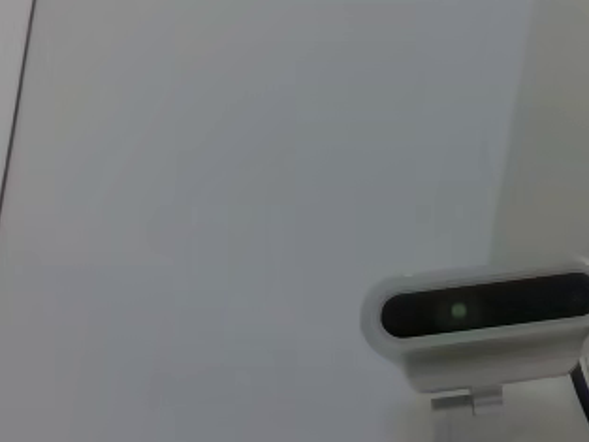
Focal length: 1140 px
**Question:** Does pixel column 238, row 38 fall at a range of less than 60 inches from the camera?
**Answer:** yes

**Question:** camera to pixel column 238, row 185 distance pls
**Answer:** around 35.6 inches

**Question:** how much further back is pixel column 548, row 132 compared to pixel column 143, row 399
**Answer:** around 15.3 inches

**Question:** please estimate depth for pixel column 330, row 222
**Answer:** around 35.3 inches

**Question:** Any idea how far pixel column 390, row 111 is from pixel column 238, row 38?
**Answer:** around 5.2 inches

